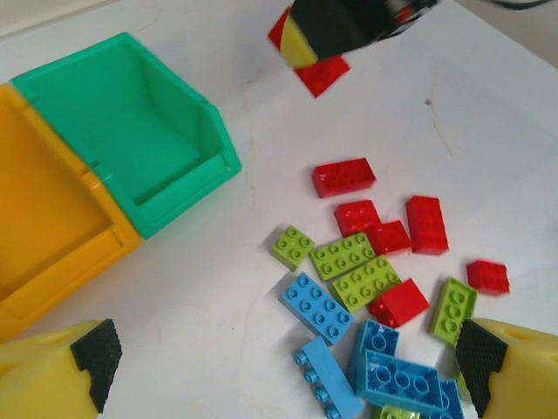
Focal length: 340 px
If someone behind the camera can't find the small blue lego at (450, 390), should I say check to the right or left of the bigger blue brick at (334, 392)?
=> right
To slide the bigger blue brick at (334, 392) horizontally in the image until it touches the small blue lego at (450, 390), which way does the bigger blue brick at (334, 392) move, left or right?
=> right
